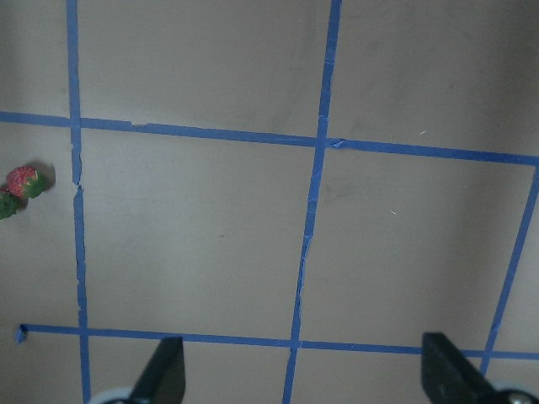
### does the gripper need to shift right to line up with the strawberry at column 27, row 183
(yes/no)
no

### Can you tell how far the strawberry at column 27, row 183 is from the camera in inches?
14.6 inches

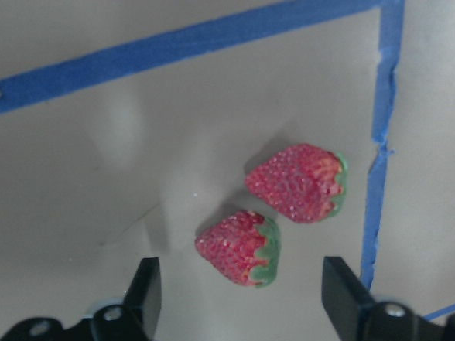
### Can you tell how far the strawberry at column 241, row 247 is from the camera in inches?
5.6 inches

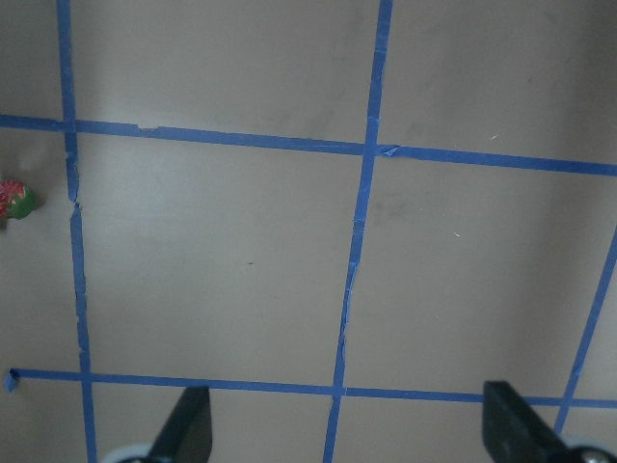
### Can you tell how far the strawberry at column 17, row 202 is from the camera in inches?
13.8 inches

